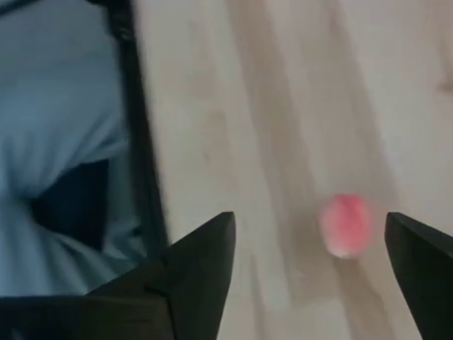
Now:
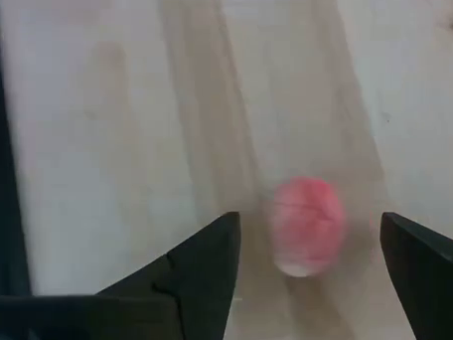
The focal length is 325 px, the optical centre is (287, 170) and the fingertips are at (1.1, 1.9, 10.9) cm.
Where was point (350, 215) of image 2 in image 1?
[375, 217]
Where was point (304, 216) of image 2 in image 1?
[344, 218]
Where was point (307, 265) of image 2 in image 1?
[347, 249]
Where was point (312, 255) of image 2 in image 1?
[350, 242]
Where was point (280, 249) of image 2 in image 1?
[329, 239]
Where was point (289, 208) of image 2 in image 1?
[334, 213]
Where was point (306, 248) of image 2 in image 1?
[346, 237]
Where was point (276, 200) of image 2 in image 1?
[324, 208]
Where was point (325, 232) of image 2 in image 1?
[358, 227]
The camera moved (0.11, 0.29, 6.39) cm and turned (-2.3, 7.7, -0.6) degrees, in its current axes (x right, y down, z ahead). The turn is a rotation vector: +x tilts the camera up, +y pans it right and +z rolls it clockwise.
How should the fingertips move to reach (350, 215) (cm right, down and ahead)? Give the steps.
Match in image 1: (375, 217)
Lens distortion: small
With the camera's turn undone = (375, 217) rotated by (2.3, -7.7, 0.6) degrees = (329, 203)
Disparity in x = 329 - 350 = -21 px
Pixels from centre = 329 - 287 = 42 px
Depth = (focal length * move right - pixels from centre * move ahead) / disparity = (325 * 0.11 - 42 * 6.39) / (-21) = (35.75 - 268.38) / (-21) = -232.63 / (-21) = 11.1 cm
Right of the camera = (x - centre x) * depth / focal length = (350 - 287) * 11.1 / 325 = 2.2 cm
Down from the camera = (y - centre y) * depth / focal length = (215 - 170) * 11.1 / 325 = 1.5 cm
From the fingertips = (right, down, depth) - fingertips = (2.2, 1.5, 11.1) - (1.1, 1.9, 10.9) = (1.1, -0.4, 0.2) cm
Between the fingers? yes
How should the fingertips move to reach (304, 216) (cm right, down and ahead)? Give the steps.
Match in image 1: (344, 218)
Lens distortion: small
With the camera's turn undone = (344, 218) rotated by (2.3, -7.7, 0.6) degrees = (299, 204)
Disparity in y = 204 - 216 = -12 px
Pixels from centre = 204 - 170 = 34 px
Depth = (focal length * move down - pixels from centre * move ahead) / disparity = (325 * 0.29 - 34 * 6.39) / (-12) = (94.25 - 217.26) / (-12) = -123.01 / (-12) = 10.3 cm
Right of the camera = (x - centre x) * depth / focal length = (304 - 287) * 10.3 / 325 = 0.5 cm
Down from the camera = (y - centre y) * depth / focal length = (216 - 170) * 10.3 / 325 = 1.5 cm
From the fingertips = (right, down, depth) - fingertips = (0.5, 1.5, 10.3) - (1.1, 1.9, 10.9) = (-0.6, -0.4, -0.6) cm
Between the fingers? yes
